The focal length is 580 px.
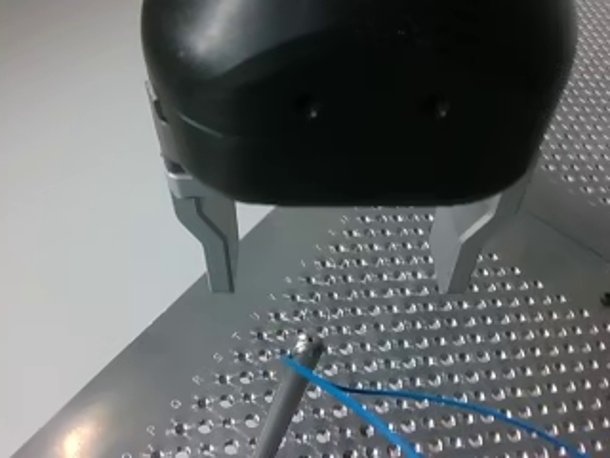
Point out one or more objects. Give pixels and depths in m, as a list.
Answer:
- post [284, 405]: 0.251 m

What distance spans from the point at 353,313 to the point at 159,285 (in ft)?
0.459

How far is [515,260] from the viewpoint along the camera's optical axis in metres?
0.475

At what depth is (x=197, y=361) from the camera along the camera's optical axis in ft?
1.210

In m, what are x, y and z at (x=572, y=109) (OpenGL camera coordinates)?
(0.283, 0.126, -0.624)

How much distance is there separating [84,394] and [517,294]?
1.051 feet

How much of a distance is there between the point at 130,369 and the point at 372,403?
0.511ft

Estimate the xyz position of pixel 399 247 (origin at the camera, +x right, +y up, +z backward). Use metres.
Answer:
(0.075, -0.014, -0.461)

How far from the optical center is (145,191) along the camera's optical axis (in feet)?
1.485

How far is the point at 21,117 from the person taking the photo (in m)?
0.486

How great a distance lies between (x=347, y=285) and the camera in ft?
1.403

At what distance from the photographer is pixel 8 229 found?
406mm

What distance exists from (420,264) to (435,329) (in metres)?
0.057

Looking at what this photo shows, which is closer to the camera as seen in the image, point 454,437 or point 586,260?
point 454,437

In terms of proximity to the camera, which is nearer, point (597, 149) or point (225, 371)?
point (225, 371)

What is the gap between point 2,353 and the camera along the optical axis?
351 millimetres

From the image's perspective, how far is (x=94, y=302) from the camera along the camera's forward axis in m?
0.384

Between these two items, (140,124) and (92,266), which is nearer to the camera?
(92,266)
